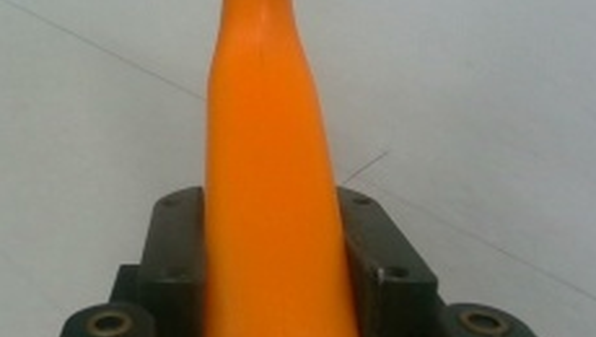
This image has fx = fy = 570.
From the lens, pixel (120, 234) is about 0.18 m away.
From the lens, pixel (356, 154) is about 0.19 m away.
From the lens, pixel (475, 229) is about 0.17 m away.
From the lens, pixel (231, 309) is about 0.08 m away.
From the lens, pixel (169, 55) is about 0.23 m away.
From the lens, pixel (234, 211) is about 0.09 m away.
